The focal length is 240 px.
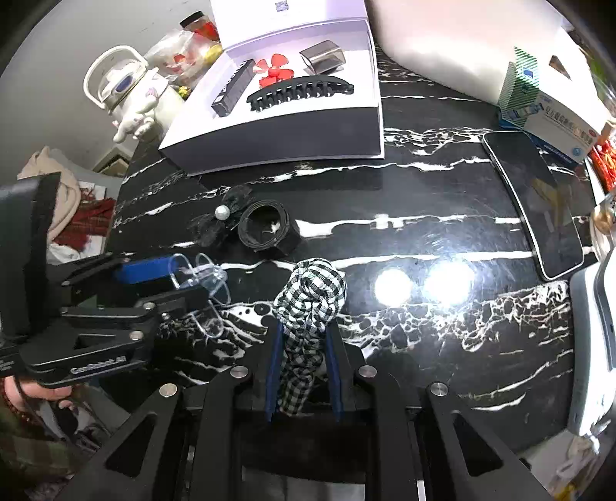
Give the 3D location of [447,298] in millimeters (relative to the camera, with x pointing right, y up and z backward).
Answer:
(100, -25, -142)

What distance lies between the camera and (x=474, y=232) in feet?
0.477

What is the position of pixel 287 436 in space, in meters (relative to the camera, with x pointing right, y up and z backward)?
(-0.013, -0.135, -0.150)

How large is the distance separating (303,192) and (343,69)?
19.5cm

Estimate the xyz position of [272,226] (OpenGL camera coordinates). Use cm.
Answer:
(-2.7, 3.1, -19.8)

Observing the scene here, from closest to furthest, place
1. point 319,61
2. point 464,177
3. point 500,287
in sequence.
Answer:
point 500,287
point 464,177
point 319,61

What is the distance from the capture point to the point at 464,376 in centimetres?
12.4

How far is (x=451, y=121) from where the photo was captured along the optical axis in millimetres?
171

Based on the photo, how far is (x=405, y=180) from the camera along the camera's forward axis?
6.79 inches

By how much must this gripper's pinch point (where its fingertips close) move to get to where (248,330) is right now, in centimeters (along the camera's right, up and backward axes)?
(-4.5, -1.7, -5.2)

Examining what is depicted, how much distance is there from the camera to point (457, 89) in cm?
17.4

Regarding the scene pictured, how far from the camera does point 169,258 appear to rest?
0.184 meters

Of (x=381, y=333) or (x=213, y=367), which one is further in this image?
(x=213, y=367)

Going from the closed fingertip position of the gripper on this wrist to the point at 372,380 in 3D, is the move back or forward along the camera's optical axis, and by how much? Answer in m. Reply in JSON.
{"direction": "back", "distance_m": 0.060}

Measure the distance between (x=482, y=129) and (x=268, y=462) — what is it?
36.8cm

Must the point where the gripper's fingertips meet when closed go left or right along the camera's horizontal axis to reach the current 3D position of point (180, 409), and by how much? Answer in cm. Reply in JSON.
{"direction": "left", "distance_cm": 4.0}

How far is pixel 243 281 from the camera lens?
0.193 meters

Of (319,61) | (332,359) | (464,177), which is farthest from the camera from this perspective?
(319,61)

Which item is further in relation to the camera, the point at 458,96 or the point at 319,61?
the point at 319,61

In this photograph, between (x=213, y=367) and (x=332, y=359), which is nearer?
(x=332, y=359)

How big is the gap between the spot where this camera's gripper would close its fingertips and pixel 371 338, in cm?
5.3

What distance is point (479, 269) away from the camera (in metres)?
0.139

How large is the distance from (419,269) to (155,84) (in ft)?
1.269

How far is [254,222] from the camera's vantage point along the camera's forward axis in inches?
7.22

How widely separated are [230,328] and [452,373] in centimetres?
17.5

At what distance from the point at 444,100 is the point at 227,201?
0.250m

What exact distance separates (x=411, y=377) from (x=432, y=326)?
3.8 centimetres
